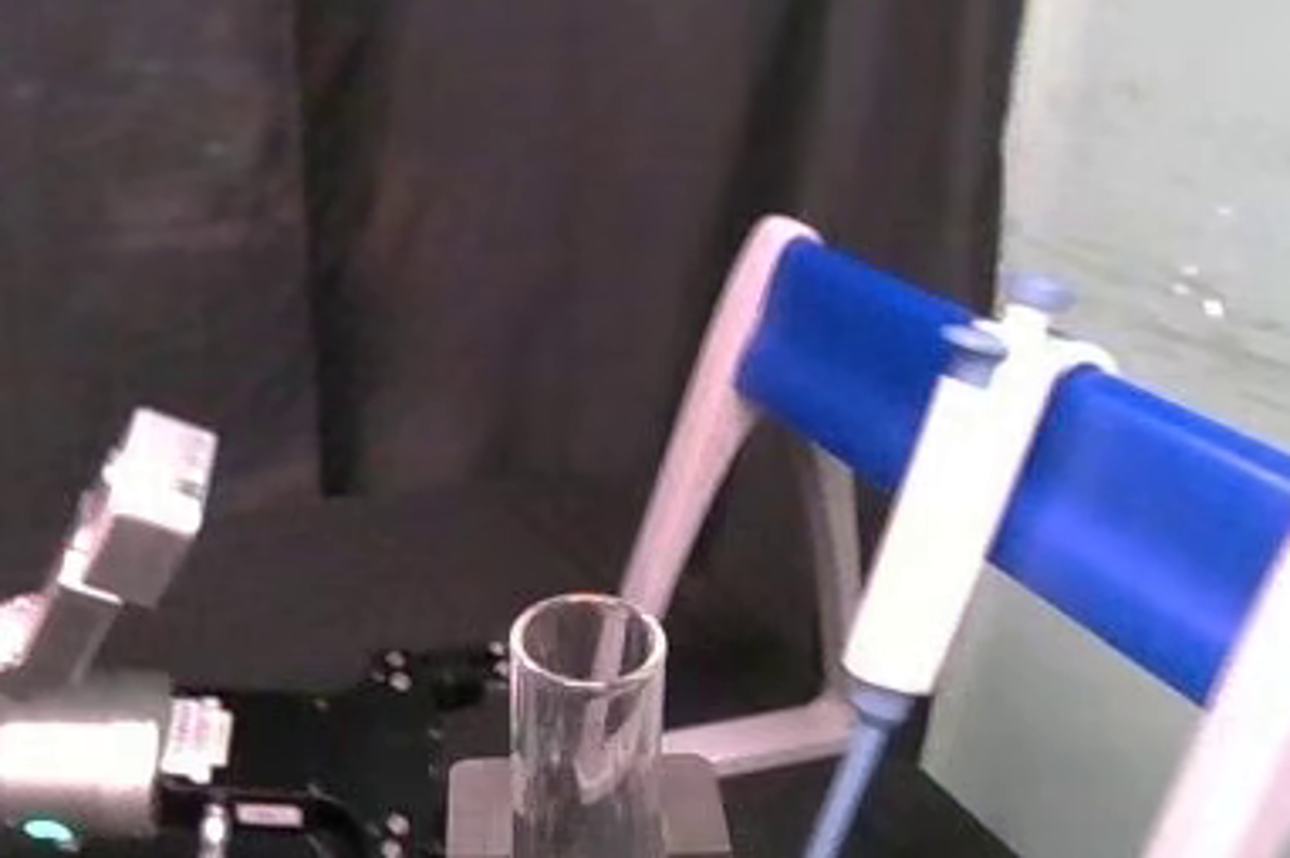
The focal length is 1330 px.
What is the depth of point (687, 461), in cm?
58.7
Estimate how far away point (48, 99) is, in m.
0.767
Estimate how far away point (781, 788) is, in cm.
64.5
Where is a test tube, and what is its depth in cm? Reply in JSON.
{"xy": [585, 650], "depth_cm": 14.2}
